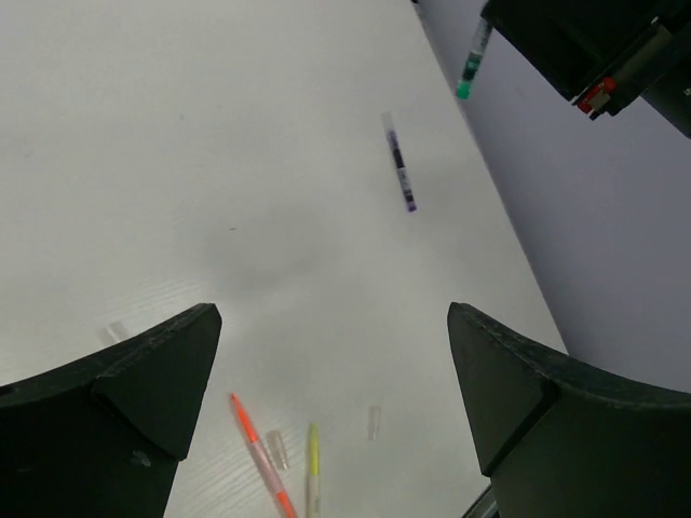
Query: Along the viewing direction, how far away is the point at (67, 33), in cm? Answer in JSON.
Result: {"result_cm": 36.3}
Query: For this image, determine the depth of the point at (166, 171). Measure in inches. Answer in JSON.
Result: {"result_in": 15.0}
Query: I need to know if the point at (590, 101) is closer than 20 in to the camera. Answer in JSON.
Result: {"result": true}
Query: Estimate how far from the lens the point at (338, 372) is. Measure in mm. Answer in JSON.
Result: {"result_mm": 427}
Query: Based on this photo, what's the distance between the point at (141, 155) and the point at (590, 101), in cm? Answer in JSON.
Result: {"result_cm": 34.6}
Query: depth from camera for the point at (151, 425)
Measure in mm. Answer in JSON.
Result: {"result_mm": 100}
